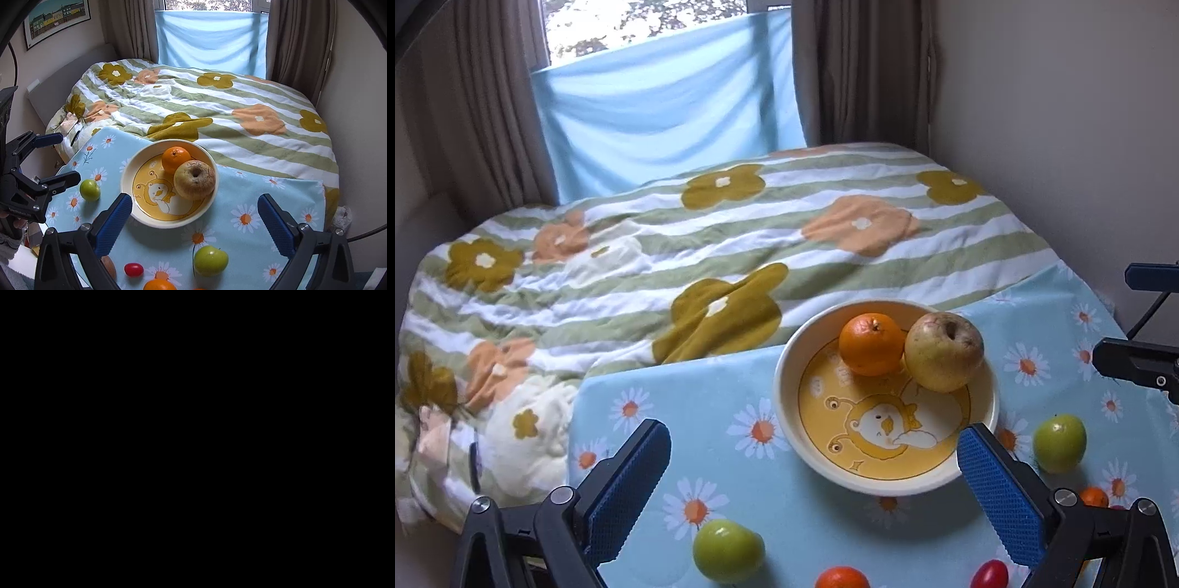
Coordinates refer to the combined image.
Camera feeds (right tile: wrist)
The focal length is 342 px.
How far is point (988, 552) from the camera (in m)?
0.205
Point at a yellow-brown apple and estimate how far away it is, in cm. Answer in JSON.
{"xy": [943, 351], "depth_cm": 25.8}
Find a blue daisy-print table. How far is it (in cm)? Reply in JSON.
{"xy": [718, 386], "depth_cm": 32.5}
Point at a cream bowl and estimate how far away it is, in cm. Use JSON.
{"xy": [952, 413], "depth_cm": 28.7}
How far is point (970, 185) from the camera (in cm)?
91.6
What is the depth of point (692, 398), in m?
0.316
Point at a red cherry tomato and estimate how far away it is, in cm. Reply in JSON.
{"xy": [988, 579], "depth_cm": 17.4}
